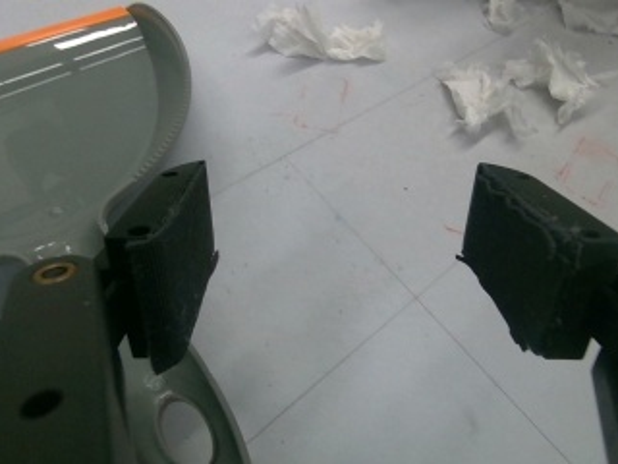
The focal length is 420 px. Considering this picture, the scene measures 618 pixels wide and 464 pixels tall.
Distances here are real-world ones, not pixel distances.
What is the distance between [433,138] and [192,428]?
0.595 feet

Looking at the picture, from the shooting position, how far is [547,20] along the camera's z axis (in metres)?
0.295

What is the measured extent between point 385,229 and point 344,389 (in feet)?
0.246

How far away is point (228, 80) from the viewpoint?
0.233 metres

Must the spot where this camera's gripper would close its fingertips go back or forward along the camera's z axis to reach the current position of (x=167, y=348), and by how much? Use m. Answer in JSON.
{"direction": "back", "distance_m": 0.023}

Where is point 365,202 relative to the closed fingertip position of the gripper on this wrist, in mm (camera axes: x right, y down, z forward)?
(21, -10, 95)

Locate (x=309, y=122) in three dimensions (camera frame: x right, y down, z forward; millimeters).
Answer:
(1, -58, 224)

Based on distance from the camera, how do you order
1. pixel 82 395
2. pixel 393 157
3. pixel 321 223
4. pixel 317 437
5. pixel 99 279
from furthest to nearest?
pixel 393 157 → pixel 321 223 → pixel 317 437 → pixel 99 279 → pixel 82 395

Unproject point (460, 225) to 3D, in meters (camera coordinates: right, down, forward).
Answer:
(0.073, -0.003, 0.201)

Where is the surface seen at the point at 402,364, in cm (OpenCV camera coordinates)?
(3.7, 5.2, 16.6)

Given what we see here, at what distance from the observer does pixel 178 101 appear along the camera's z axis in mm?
188

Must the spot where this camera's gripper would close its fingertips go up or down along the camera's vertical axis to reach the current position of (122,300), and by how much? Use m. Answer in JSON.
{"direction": "down", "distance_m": 0.018}

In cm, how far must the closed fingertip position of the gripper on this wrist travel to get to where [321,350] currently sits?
7.7

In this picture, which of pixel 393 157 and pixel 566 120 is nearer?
pixel 393 157

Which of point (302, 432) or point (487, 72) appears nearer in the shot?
point (302, 432)

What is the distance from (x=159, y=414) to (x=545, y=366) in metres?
0.150

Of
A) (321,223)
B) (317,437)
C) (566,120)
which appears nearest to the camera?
(317,437)

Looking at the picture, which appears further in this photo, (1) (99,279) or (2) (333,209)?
(2) (333,209)

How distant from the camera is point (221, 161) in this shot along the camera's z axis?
0.672 ft

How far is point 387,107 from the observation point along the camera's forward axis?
0.236 metres

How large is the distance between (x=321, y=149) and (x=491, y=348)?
122 mm

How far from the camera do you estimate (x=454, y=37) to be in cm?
27.4

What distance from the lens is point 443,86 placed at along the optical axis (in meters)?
0.250

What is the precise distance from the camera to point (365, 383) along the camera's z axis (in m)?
0.160

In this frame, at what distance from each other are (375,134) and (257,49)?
0.293ft

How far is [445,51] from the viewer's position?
26.6 centimetres

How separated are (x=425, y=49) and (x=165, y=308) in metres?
0.248
